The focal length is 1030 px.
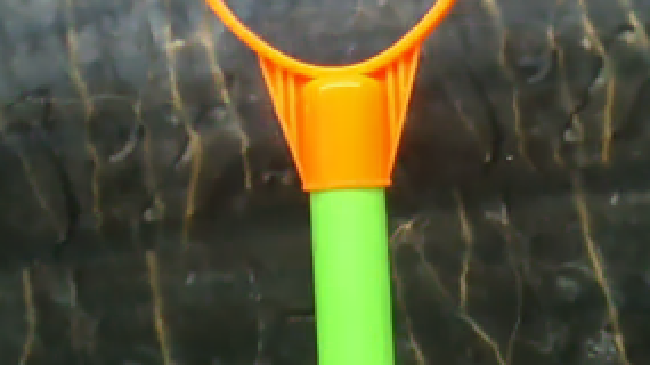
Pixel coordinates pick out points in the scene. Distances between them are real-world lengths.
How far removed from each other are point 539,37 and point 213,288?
142mm

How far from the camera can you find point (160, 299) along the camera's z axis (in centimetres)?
34.5

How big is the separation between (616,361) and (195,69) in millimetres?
173

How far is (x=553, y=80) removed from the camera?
0.354m

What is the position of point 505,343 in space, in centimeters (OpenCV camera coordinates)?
(6.0, 5.3, 34.0)

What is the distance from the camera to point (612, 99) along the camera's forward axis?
13.89 inches

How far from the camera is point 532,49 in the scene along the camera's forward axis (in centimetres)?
35.6

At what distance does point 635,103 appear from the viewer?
35.2 cm

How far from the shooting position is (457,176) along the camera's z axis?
0.350 metres

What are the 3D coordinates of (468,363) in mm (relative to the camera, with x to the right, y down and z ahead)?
(47, 59, 339)

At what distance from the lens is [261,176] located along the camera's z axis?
0.351m

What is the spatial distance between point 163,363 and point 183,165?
6.6cm

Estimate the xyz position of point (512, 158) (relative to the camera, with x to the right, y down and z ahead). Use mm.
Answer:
(64, -8, 350)

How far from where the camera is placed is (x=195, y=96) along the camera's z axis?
356 millimetres

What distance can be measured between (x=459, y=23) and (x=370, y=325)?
0.211 metres

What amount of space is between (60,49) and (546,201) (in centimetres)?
17.5

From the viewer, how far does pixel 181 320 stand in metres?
0.344

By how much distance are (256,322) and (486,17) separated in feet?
0.434
